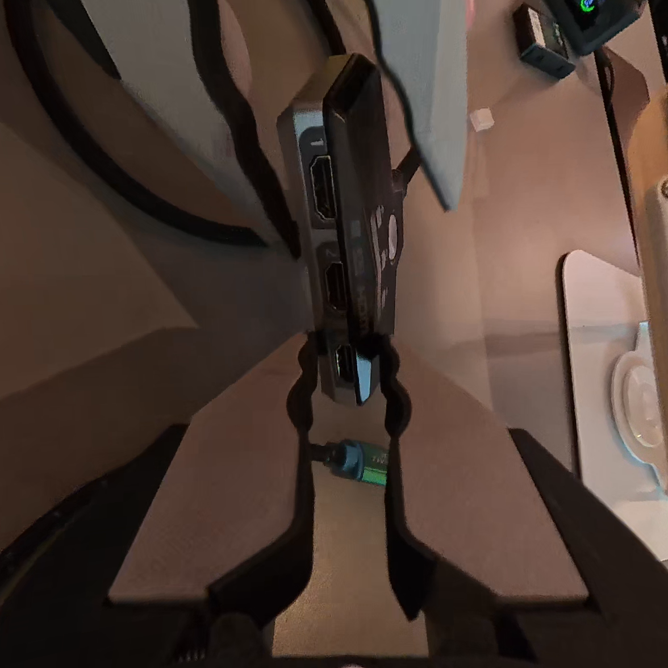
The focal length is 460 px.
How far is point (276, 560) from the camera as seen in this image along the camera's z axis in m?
0.066

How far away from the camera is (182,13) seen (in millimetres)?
111

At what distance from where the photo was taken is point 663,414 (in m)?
0.219

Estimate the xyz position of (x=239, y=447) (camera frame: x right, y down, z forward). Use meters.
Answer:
(-0.018, 0.023, 0.088)

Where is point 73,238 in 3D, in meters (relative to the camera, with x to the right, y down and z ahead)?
(-0.085, -0.030, 0.159)

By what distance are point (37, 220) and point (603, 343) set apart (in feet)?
1.139

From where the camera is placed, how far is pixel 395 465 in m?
0.083

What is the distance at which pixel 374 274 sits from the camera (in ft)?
0.442

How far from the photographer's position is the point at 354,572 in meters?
0.182

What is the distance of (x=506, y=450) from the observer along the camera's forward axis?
8.6 centimetres

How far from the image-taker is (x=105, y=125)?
17.5 cm

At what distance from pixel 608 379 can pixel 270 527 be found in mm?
330

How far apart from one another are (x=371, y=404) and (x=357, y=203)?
11.2 cm

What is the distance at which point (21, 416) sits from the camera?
137 millimetres

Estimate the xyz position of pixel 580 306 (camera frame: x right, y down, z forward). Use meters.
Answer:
(0.178, -0.017, 0.325)
